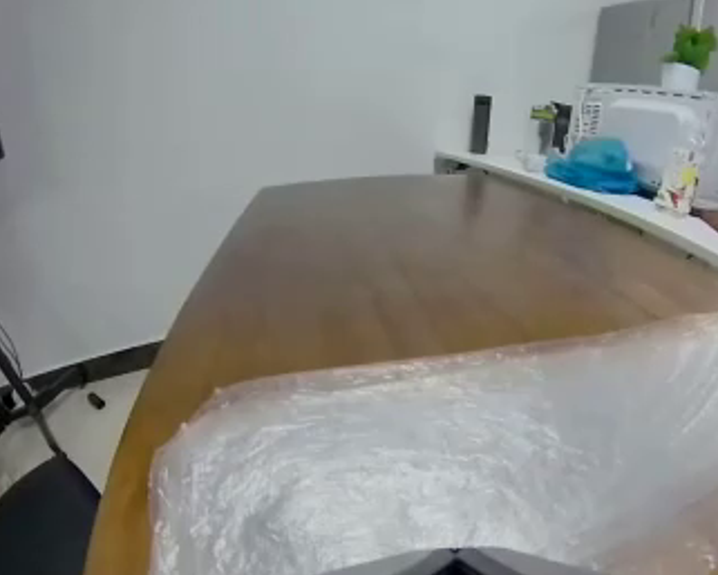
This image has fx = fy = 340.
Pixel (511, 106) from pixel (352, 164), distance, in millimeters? 656 mm.
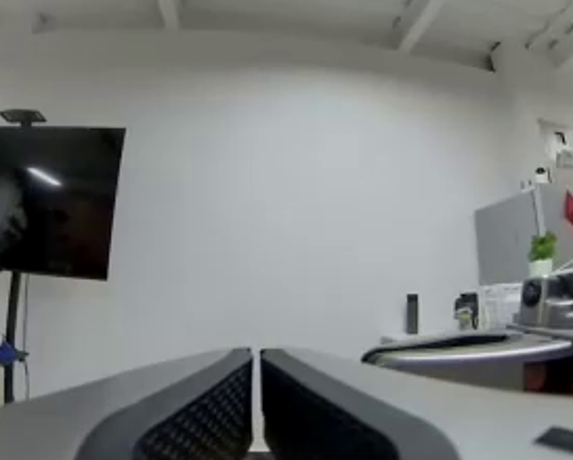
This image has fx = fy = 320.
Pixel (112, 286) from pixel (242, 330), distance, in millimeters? 689 mm.
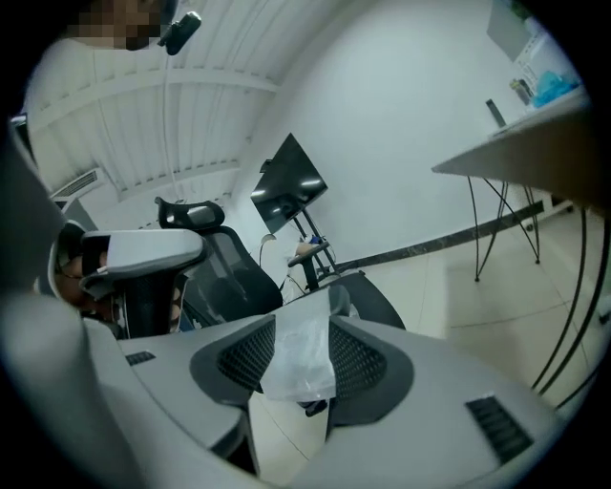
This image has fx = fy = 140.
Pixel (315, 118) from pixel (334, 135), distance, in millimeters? 318 mm.
